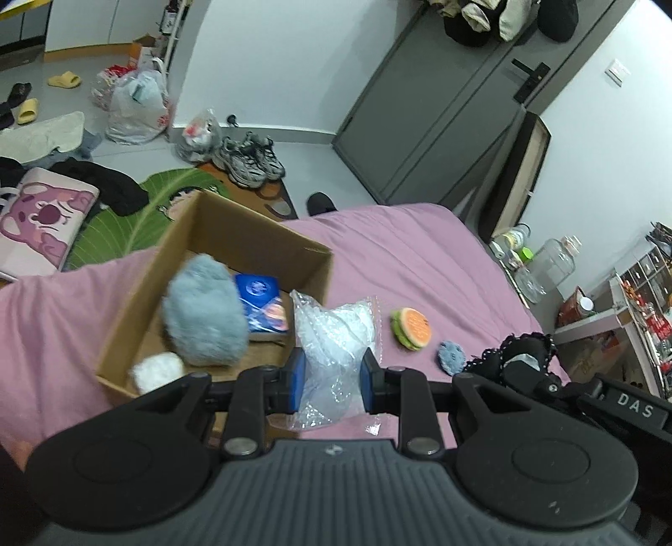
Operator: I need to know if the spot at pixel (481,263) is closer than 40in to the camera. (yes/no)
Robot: yes
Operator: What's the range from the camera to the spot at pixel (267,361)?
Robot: 304mm
